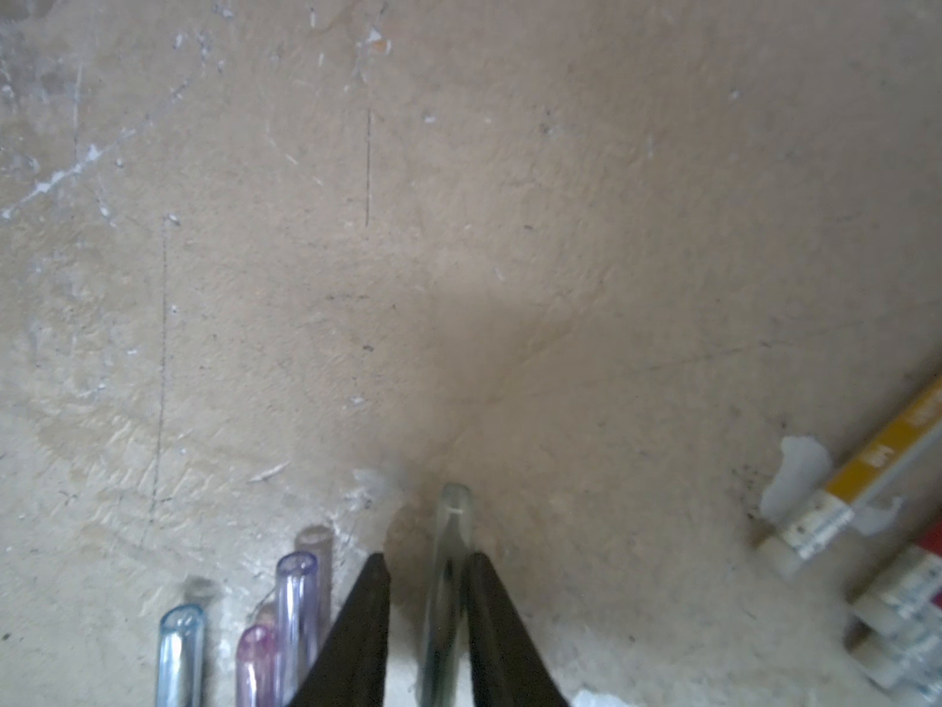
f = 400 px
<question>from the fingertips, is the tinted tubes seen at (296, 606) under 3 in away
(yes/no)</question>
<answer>Yes</answer>
